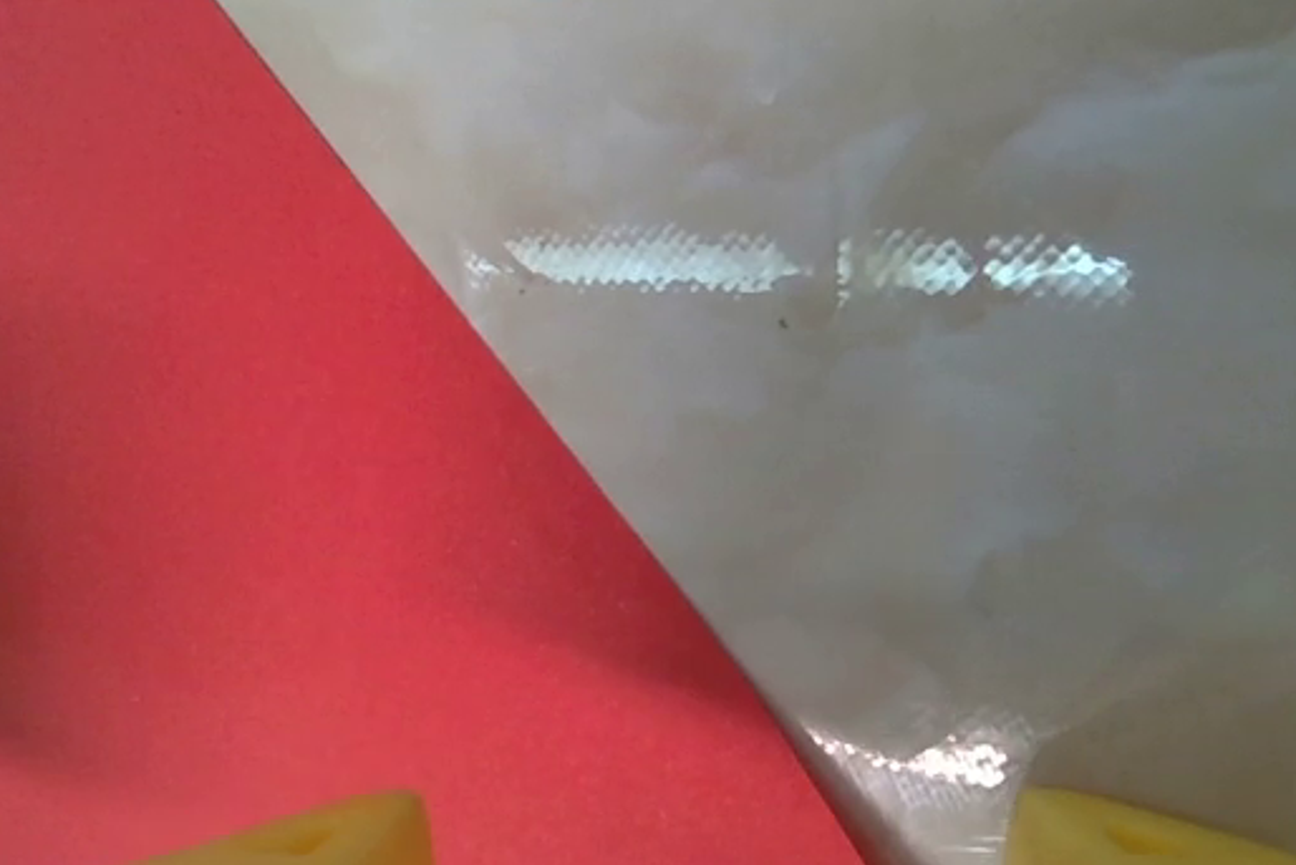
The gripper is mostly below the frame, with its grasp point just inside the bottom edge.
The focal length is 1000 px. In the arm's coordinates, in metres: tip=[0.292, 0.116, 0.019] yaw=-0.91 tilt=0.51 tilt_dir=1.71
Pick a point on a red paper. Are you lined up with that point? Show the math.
Red paper: at (255, 553)
Spot straight below the gripper: (766, 783)
Offset right in the picture ≈ -0.073 m
Offset up in the picture ≈ 0.016 m
Picture right, in the arm's axes = (cos(yaw), sin(yaw)) = (cos(-0.91), sin(-0.91)) = (0.614, -0.790)
Picture up, in the arm's axes = (-sin(yaw), cos(yaw)) = (0.790, 0.614)
Move = offset right × picture right + offset up × picture up = -0.073 × (0.614, -0.790) + 0.016 × (0.790, 0.614) = (-0.032, 0.067) m
Goal = tip + move = (0.292, 0.116) + (-0.032, 0.067) = (0.260, 0.183) m
Distance to move = √((-0.032)² + 0.067²) = 0.074 m
Lined up (within 0.02 m)? 0.074 ≥ 0.02, so no
